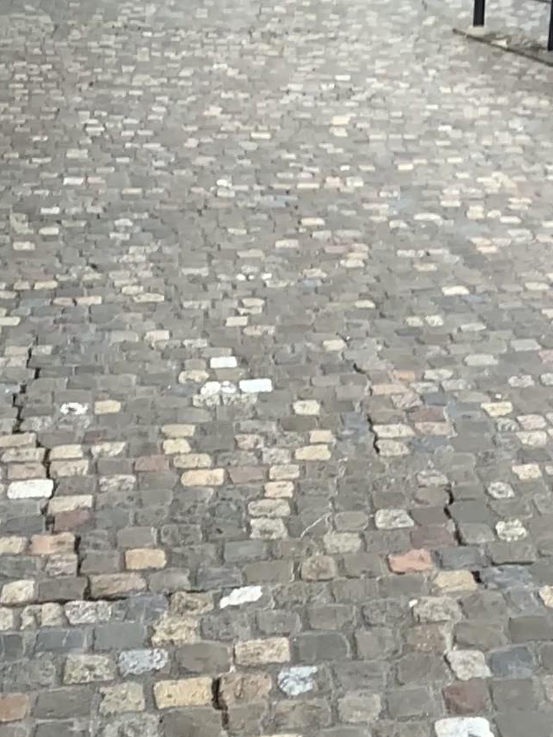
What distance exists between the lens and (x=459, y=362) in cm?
401

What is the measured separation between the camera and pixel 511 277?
464 centimetres

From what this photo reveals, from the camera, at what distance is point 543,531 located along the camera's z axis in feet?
9.90

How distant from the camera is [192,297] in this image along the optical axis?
449 centimetres

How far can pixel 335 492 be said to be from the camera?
323 centimetres

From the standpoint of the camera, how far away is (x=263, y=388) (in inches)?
152

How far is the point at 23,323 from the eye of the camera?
14.2 ft
